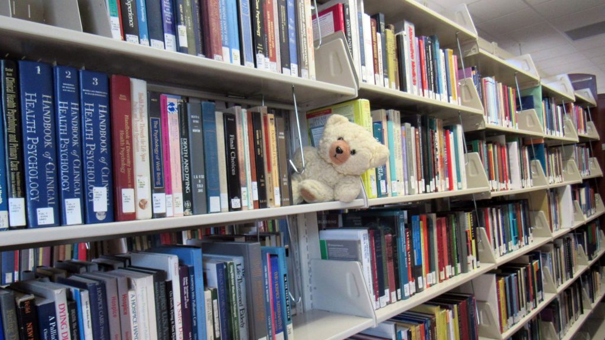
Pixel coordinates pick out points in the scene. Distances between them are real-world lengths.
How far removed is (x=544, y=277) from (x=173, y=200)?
2.70m

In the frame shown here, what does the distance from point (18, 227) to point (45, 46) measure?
320 millimetres

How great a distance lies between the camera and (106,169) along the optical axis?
28.4 inches

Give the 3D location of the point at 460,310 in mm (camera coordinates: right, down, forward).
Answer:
(667, 592, 1681)

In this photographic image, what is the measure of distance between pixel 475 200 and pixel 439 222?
565mm

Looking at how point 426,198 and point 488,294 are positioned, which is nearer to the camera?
point 426,198

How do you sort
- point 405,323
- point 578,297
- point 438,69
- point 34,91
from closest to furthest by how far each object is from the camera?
point 34,91 → point 405,323 → point 438,69 → point 578,297

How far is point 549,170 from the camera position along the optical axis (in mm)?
3000

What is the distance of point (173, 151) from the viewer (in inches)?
32.7

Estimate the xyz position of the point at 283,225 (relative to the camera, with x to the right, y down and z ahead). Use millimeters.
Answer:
(-63, 188, 1344)

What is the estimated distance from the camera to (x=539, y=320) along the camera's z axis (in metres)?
2.60

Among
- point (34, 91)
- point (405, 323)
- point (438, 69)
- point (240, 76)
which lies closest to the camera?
point (34, 91)

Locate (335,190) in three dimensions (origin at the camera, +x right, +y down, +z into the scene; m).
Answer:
(0.10, 0.06, 1.17)

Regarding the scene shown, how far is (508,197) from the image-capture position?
294cm

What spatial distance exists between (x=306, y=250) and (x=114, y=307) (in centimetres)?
74

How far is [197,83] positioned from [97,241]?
1.58 feet

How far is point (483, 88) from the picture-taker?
2193 millimetres

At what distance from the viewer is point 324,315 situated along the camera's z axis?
1.28 m

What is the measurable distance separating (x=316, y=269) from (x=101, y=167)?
83 centimetres

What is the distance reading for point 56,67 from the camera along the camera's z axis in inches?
27.0

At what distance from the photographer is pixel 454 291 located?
1928 millimetres

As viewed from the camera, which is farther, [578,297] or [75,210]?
[578,297]

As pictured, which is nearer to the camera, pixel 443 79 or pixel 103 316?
pixel 103 316
